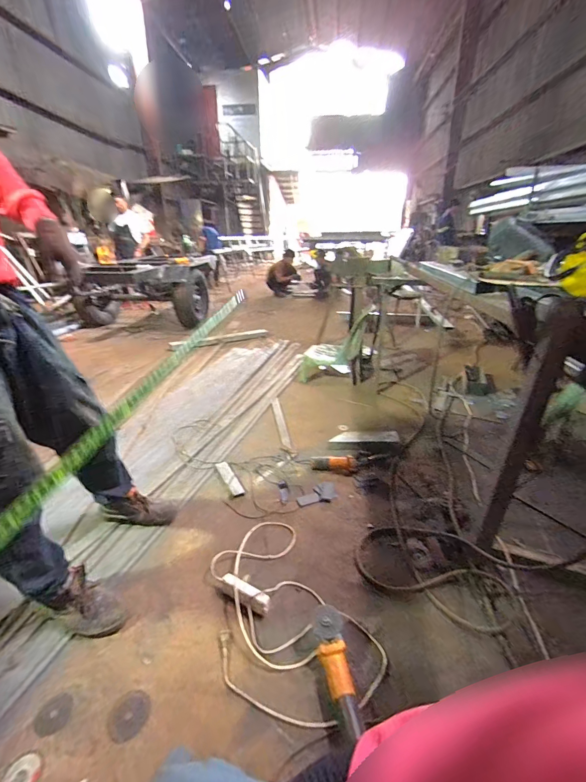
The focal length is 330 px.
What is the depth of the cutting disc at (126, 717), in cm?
77.7
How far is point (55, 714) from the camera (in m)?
0.779
